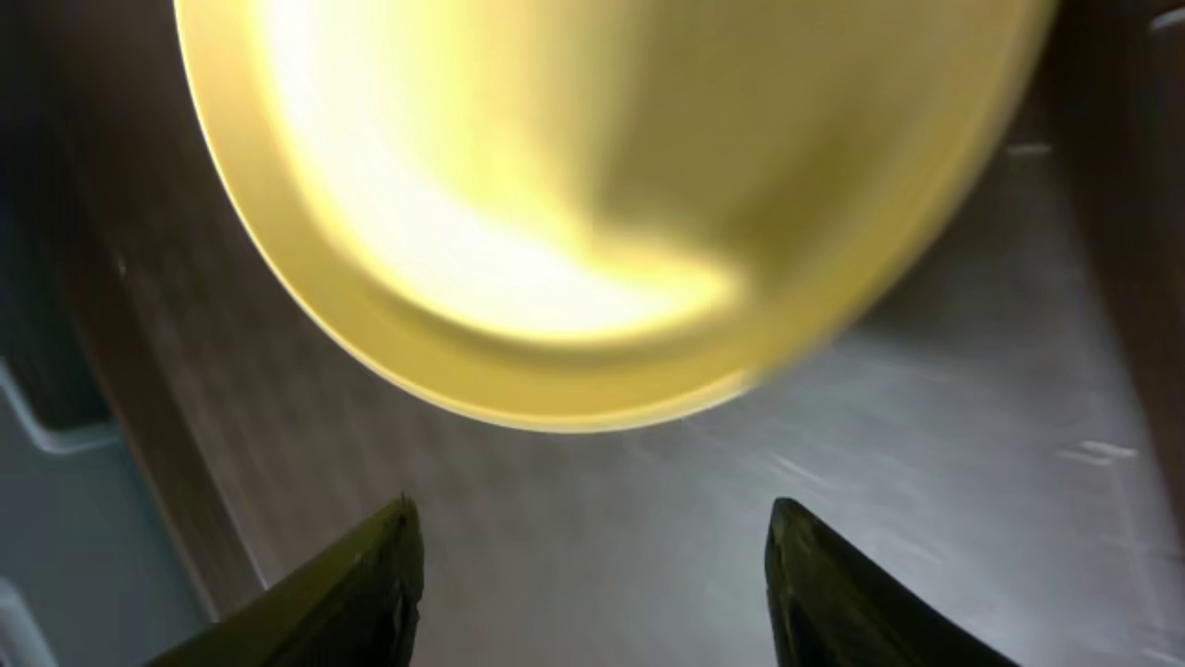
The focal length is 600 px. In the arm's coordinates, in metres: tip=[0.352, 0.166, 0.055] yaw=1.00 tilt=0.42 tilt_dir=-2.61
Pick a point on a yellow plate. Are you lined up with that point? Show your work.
Yellow plate: at (586, 197)
Going straight down, the gripper lands at: (679, 415)
Gap right in the picture ≈ -0.024 m
Gap up in the picture ≈ 0.052 m
Picture right, in the arm's axes = (cos(yaw), sin(yaw)) = (cos(1.00), sin(1.00)) = (0.540, 0.841)
Picture up, in the arm's axes = (-sin(yaw), cos(yaw)) = (-0.841, 0.540)
Move = gap right × picture right + gap up × picture up = -0.024 × (0.540, 0.841) + 0.052 × (-0.841, 0.540) = (-0.057, 0.008) m
Goal = tip + move = (0.352, 0.166) + (-0.057, 0.008) = (0.295, 0.174) m
Distance to move = √((-0.057)² + 0.008²) = 0.058 m
Lined up (within 0.02 m)? 0.058 ≥ 0.02, so no
